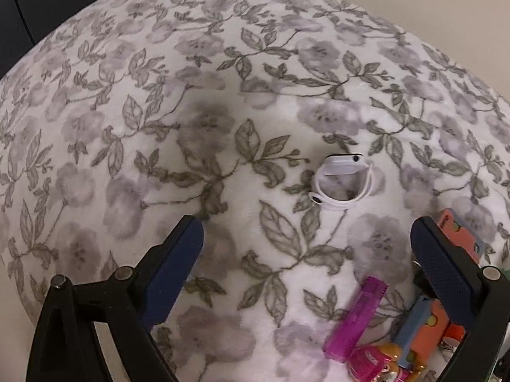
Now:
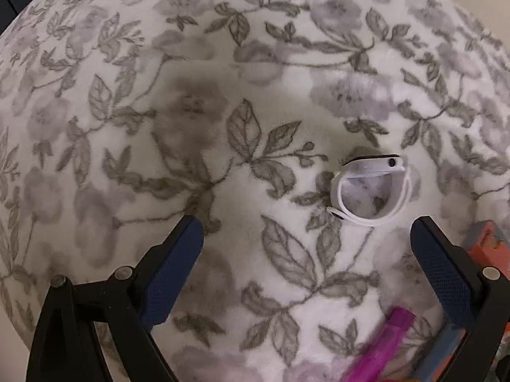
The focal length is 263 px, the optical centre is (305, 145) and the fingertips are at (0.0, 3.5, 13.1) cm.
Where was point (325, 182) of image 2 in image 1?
[308, 178]
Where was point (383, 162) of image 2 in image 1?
[348, 158]
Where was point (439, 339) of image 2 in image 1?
[413, 311]
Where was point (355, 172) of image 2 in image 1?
[329, 169]
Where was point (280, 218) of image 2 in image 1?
[273, 203]
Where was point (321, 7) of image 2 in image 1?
[307, 51]
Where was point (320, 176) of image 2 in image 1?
[304, 173]
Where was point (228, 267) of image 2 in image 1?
[232, 238]
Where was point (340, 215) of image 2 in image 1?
[319, 198]
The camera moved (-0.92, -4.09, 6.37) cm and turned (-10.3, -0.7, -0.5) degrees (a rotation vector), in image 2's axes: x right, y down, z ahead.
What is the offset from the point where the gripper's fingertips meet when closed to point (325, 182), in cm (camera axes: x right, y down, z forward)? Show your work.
Same point in image 1: (308, 178)
Lens distortion: small
With the camera's turn undone = (308, 178) rotated by (10.3, 0.7, 0.5) degrees = (311, 131)
Shift in y = 131 - 182 = -51 px
Pixels from centre = 131 - 145 = -14 px
Depth = (focal length * move down - pixels from centre * move ahead) / shift = (263 * (-4.09) - (-14) * 6.37) / (-51) = (-1075.67 - (-89.18)) / (-51) = -986.49 / (-51) = 19.3 cm
Right of the camera = (x - centre x) * depth / focal length = (325 - 305) * 19.3 / 263 = 1.5 cm
Down from the camera = (y - centre y) * depth / focal length = (182 - 145) * 19.3 / 263 = 2.7 cm
From the fingertips = (right, down, depth) - fingertips = (1.5, 2.7, 19.3) - (0.0, 3.5, 13.1) = (1.5, -0.8, 6.2) cm
Would the fingertips close on that exact spot? no
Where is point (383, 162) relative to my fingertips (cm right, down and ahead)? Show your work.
Same point in image 1: (348, 158)
Lens distortion: small
With the camera's turn undone = (348, 158) rotated by (10.3, 0.7, 0.5) degrees = (352, 111)
Shift in y = 111 - 162 = -51 px
Pixels from centre = 111 - 145 = -34 px
Depth = (focal length * move down - pixels from centre * move ahead) / shift = (263 * (-4.09) - (-34) * 6.37) / (-51) = (-1075.67 - (-216.58)) / (-51) = -859.09 / (-51) = 16.8 cm
Right of the camera = (x - centre x) * depth / focal length = (383 - 305) * 16.8 / 263 = 5.0 cm
Down from the camera = (y - centre y) * depth / focal length = (162 - 145) * 16.8 / 263 = 1.1 cm
From the fingertips = (right, down, depth) - fingertips = (5.0, 1.1, 16.8) - (0.0, 3.5, 13.1) = (5.0, -2.4, 3.7) cm
Would the fingertips close on that exact spot? no
